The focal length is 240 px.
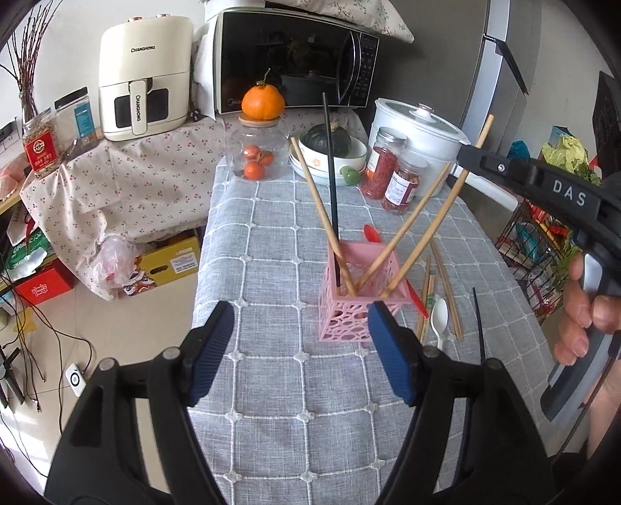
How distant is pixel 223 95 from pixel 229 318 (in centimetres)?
47.4

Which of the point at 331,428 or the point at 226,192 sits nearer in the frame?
the point at 331,428

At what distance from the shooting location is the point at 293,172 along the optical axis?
504 mm

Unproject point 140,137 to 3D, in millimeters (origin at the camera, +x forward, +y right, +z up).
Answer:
(408, -357, 239)

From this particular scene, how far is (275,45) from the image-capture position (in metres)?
0.377

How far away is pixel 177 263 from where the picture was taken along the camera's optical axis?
0.599m

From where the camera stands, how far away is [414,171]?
373 millimetres

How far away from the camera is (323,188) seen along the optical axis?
471 mm

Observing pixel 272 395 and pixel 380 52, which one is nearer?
pixel 272 395

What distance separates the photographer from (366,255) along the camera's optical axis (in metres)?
0.247

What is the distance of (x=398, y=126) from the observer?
0.405 m

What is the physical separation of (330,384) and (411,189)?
0.352 m

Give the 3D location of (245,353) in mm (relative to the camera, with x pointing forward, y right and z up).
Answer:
(237, -60, -119)

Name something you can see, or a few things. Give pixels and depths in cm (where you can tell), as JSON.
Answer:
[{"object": "white spoon", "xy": [439, 315], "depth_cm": 28.6}, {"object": "pink basket", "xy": [363, 301], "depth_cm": 19.0}, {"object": "wooden chopstick", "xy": [439, 218]}]

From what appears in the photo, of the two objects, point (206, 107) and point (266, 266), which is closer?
point (266, 266)

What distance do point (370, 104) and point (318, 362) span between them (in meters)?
0.795

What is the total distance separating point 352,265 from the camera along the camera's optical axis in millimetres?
259

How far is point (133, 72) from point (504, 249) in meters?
0.998
